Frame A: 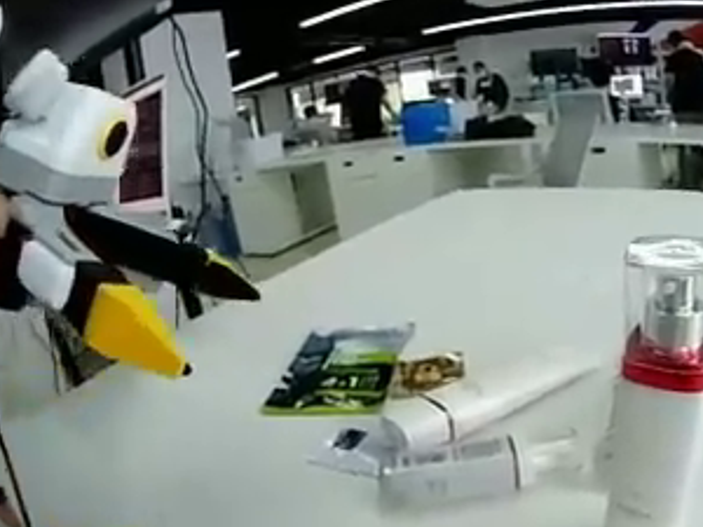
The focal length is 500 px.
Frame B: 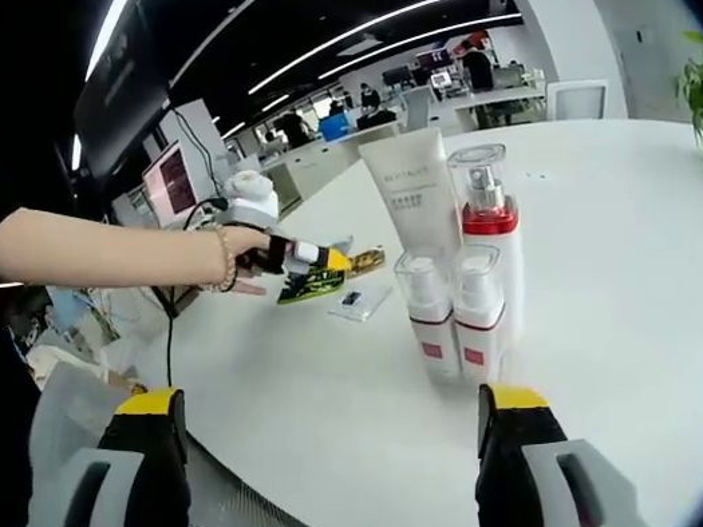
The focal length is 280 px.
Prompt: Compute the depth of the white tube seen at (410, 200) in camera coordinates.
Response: Approx. 0.6 ft

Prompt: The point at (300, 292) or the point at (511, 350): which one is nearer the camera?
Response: The point at (511, 350)

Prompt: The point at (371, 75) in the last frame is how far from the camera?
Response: Approx. 15.4 ft

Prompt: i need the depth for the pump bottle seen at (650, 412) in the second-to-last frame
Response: Approx. 0.5 ft

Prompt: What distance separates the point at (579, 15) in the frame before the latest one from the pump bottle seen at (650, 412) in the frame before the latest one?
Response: Approx. 20.4 ft

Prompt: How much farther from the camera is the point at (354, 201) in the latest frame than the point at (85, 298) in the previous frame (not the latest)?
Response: 1.8 ft

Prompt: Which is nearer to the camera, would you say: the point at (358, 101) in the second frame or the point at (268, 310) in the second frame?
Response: The point at (268, 310) in the second frame

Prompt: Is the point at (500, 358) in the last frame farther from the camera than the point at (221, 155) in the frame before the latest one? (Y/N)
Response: N

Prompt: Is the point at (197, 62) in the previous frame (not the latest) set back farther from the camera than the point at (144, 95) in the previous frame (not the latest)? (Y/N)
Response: Y

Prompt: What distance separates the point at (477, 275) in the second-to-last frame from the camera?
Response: Approx. 2.1 ft

